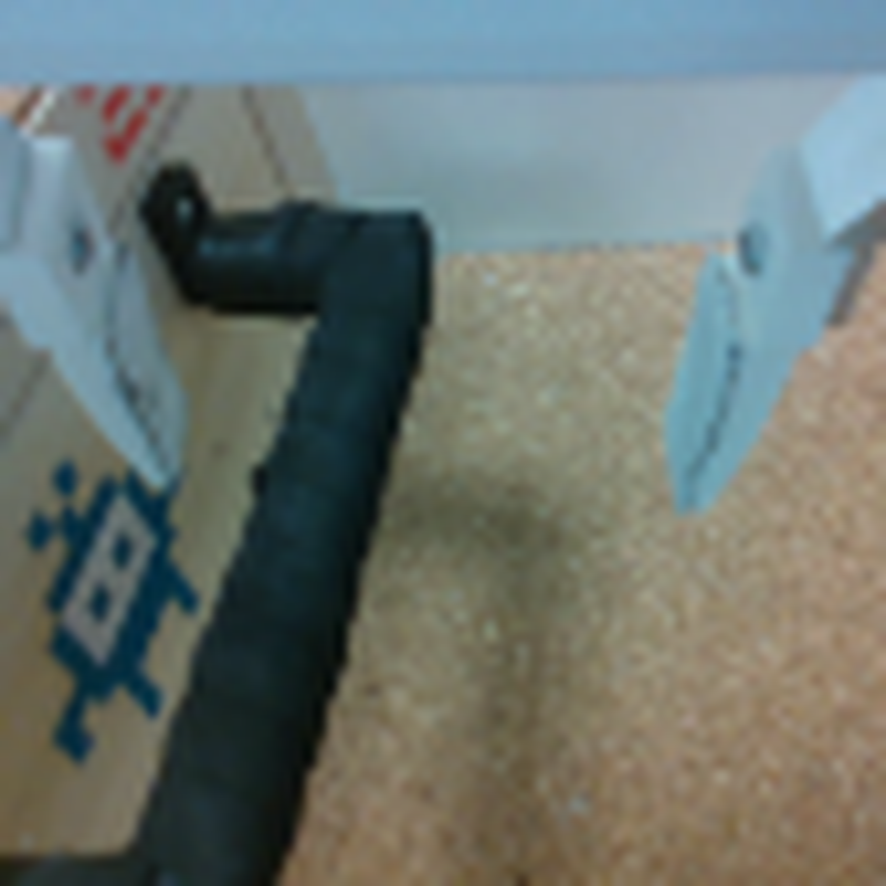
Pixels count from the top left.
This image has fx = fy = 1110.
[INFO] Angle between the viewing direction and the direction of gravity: 41°
